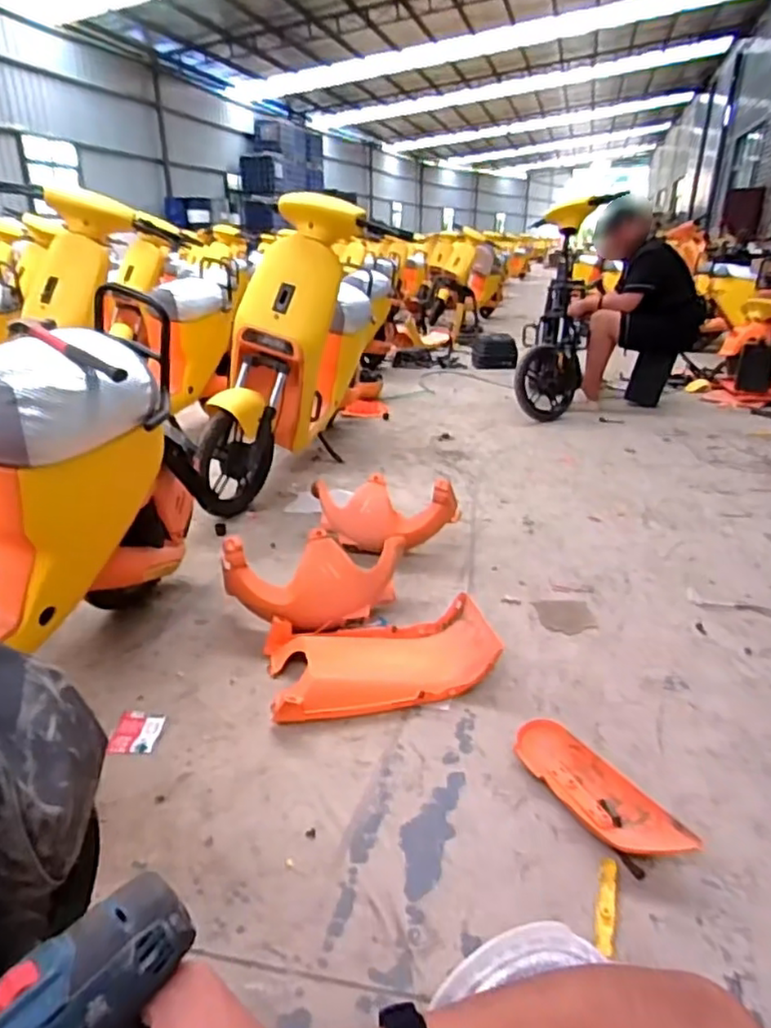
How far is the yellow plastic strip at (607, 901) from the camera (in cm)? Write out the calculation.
Opposite edges: (608, 857), (603, 955)
Physical span ≈ 13.7 cm
Apparent span = √((608 - 603)² + (955 - 857)²) = 98 px
Focal length ≈ 640 px
Distance from the camera = focal length × physical span / apparent span = 640 × 13.7 / 98 = 89.5 cm
